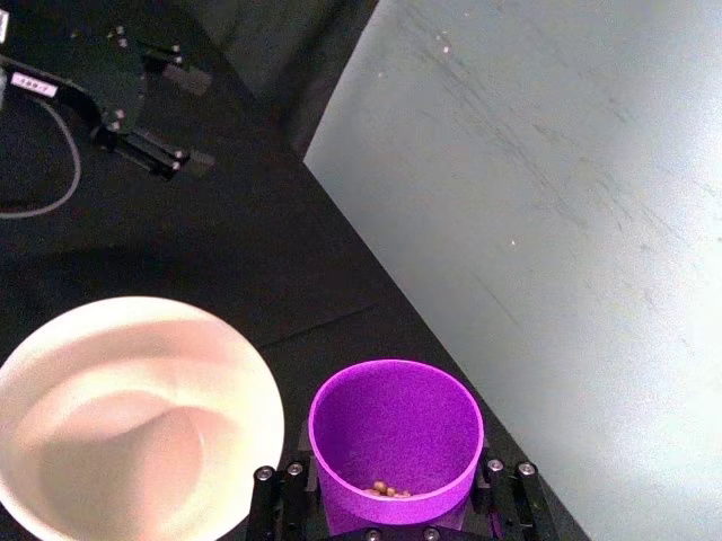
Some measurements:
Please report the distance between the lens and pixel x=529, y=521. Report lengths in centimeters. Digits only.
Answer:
12.4
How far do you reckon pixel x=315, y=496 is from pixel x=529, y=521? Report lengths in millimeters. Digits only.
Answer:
62
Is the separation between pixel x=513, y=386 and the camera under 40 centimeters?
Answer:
No.
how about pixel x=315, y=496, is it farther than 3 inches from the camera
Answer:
Yes.
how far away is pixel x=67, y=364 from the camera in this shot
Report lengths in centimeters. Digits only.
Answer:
23.4
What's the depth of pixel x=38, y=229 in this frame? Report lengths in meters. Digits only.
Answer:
0.333
